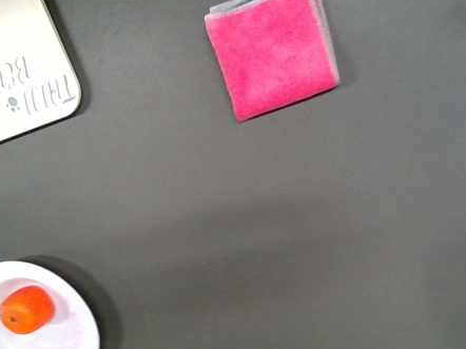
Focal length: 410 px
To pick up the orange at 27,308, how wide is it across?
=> 72 mm.
